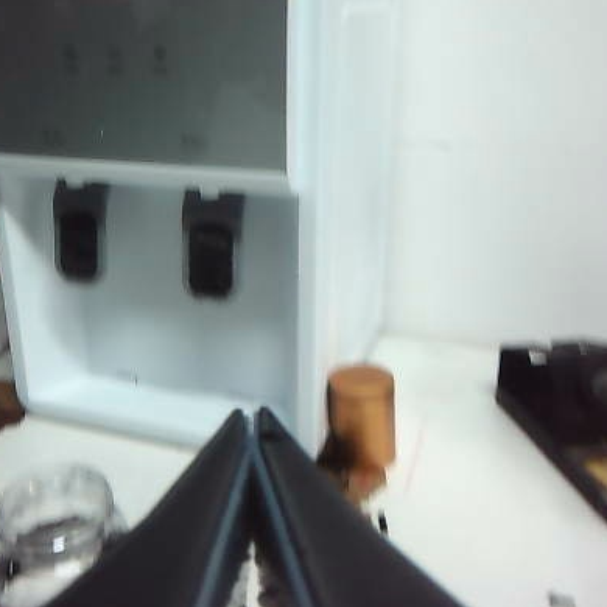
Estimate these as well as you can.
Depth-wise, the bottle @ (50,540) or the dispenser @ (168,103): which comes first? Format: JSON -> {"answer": "bottle"}
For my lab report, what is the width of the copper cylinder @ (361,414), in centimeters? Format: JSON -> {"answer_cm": 4.5}
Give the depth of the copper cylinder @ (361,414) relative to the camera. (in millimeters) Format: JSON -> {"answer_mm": 491}
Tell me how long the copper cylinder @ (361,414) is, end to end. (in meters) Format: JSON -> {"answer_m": 0.071}
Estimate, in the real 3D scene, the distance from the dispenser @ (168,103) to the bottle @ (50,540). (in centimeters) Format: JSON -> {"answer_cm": 25.6}
